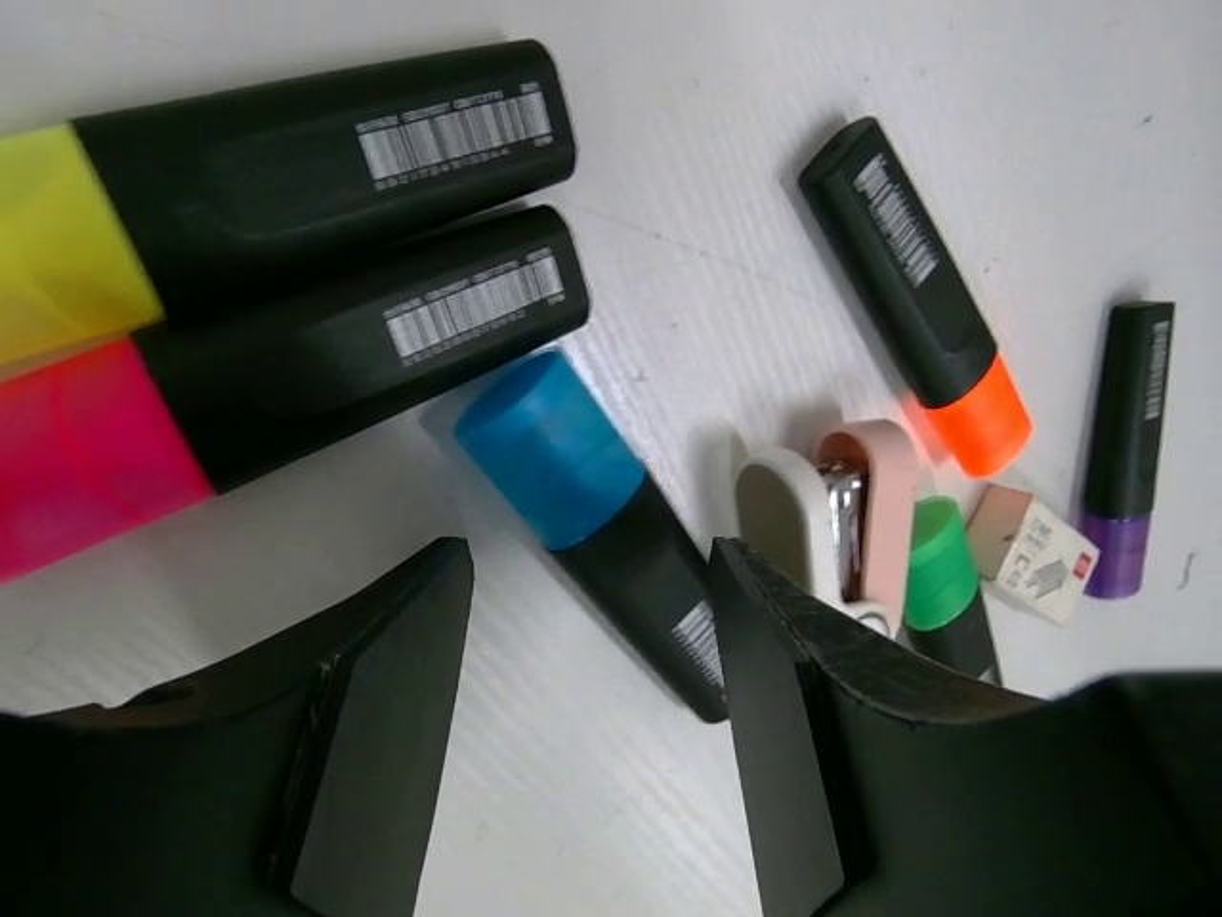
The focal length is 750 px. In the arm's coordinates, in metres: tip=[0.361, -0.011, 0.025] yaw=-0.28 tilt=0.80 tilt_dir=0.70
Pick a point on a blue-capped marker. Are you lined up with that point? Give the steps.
Blue-capped marker: pixel (590, 505)
Spot straight below the gripper: (586, 550)
Offset right in the image ≈ 0.000 m
Offset up in the image ≈ 0.009 m
Image right, in the arm's axes = (cos(yaw), sin(yaw)) = (cos(-0.28), sin(-0.28)) = (0.961, -0.276)
Image up, in the arm's axes = (-sin(yaw), cos(yaw)) = (0.276, 0.961)
Move = offset right × image right + offset up × image up = 0.000 × (0.961, -0.276) + 0.009 × (0.276, 0.961) = (0.002, 0.009) m
Target = tip + move = (0.361, -0.011) + (0.002, 0.009) = (0.363, -0.002) m
Distance to move = √(0.002² + 0.009²) = 0.009 m
Lined up (within 0.02 m)? 0.009 < 0.02, so yes
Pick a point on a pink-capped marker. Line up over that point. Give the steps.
Pink-capped marker: pixel (323, 363)
Spot straight below the gripper: (586, 550)
Offset right in the image ≈ -0.047 m
Offset up in the image ≈ 0.040 m
Image right, in the arm's axes = (cos(yaw), sin(yaw)) = (cos(-0.28), sin(-0.28)) = (0.961, -0.276)
Image up, in the arm's axes = (-sin(yaw), cos(yaw)) = (0.276, 0.961)
Move = offset right × image right + offset up × image up = -0.047 × (0.961, -0.276) + 0.040 × (0.276, 0.961) = (-0.034, 0.051) m
Target = tip + move = (0.361, -0.011) + (-0.034, 0.051) = (0.327, 0.040) m
Distance to move = √((-0.034)² + 0.051²) = 0.061 m
Lined up already (within 0.02 m)? 0.061 ≥ 0.02, so no
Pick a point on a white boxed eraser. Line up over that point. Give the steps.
White boxed eraser: pixel (1032, 564)
Spot straight below the gripper: (586, 550)
Offset right in the image ≈ 0.156 m
Offset up in the image ≈ -0.034 m
Image right, in the arm's axes = (cos(yaw), sin(yaw)) = (cos(-0.28), sin(-0.28)) = (0.961, -0.276)
Image up, in the arm's axes = (-sin(yaw), cos(yaw)) = (0.276, 0.961)
Move = offset right × image right + offset up × image up = 0.156 × (0.961, -0.276) + (-0.034) × (0.276, 0.961) = (0.141, -0.076) m
Target = tip + move = (0.361, -0.011) + (0.141, -0.076) = (0.502, -0.087) m
Distance to move = √(0.141² + (-0.076)²) = 0.160 m
Lined up already (within 0.02 m)? 0.160 ≥ 0.02, so no
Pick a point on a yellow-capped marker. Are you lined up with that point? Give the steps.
Yellow-capped marker: pixel (289, 170)
Spot straight below the gripper: (586, 550)
Offset right in the image ≈ -0.049 m
Offset up in the image ≈ 0.068 m
Image right, in the arm's axes = (cos(yaw), sin(yaw)) = (cos(-0.28), sin(-0.28)) = (0.961, -0.276)
Image up, in the arm's axes = (-sin(yaw), cos(yaw)) = (0.276, 0.961)
Move = offset right × image right + offset up × image up = -0.049 × (0.961, -0.276) + 0.068 × (0.276, 0.961) = (-0.028, 0.079) m
Target = tip + move = (0.361, -0.011) + (-0.028, 0.079) = (0.333, 0.068) m
Distance to move = √((-0.028)² + 0.079²) = 0.084 m
Lined up (within 0.02 m)? 0.084 ≥ 0.02, so no
